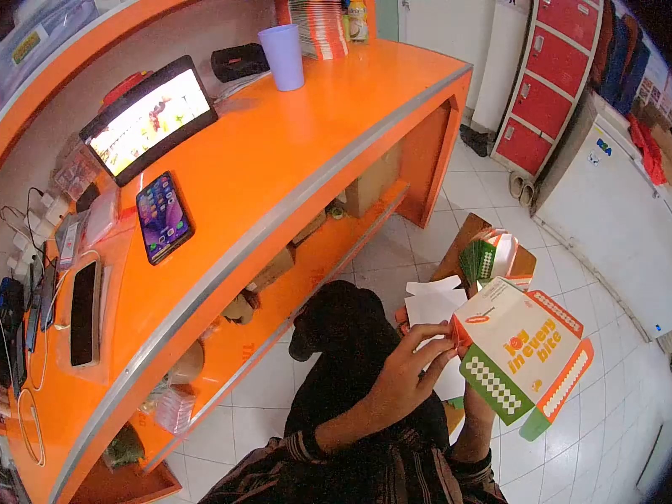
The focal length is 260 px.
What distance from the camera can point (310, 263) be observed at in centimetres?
101.7

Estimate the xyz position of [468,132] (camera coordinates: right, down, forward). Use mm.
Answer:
(1038, -937, 1664)

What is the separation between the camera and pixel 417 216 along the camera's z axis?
48.40 inches

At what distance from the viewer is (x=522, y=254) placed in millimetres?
689

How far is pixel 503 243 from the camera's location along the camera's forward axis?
20.27 inches

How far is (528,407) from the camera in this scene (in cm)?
16.5

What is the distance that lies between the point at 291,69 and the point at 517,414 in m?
0.64

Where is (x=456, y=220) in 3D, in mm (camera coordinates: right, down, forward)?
(657, -173, 1294)

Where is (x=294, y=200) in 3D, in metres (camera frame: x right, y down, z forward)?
(-0.051, -0.063, 0.311)

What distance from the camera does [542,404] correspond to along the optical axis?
0.525 ft

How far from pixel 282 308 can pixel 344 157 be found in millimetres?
731

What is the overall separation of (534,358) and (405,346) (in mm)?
156

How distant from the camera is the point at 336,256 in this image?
1.02 m

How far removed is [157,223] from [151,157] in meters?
0.21

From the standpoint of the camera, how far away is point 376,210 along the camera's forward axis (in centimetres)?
108.4

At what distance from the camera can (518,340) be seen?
0.735ft

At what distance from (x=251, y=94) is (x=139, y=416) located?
4.210 ft
